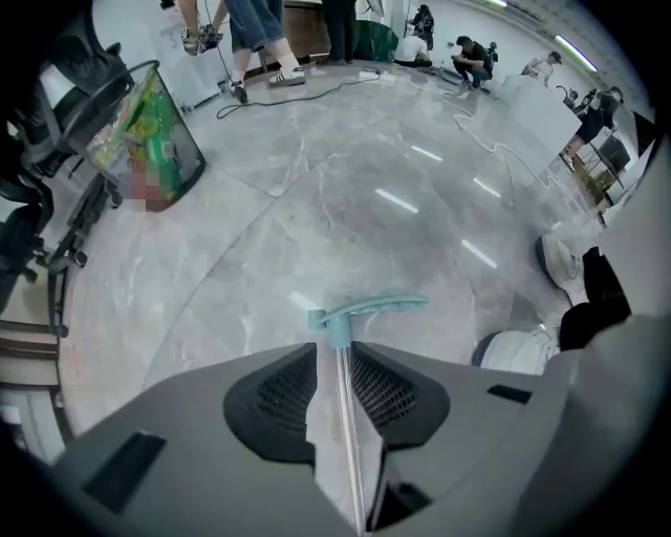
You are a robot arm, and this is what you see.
Depth-wise, the point at (231, 269) or the point at (257, 212): which comes first?
Answer: point at (231, 269)
Find the distance between the point at (215, 170) and the camera. I need it in cm. Digits only.
Answer: 28.6
distance from camera to the point at (361, 267) in cm? Digits only.
Answer: 20.9
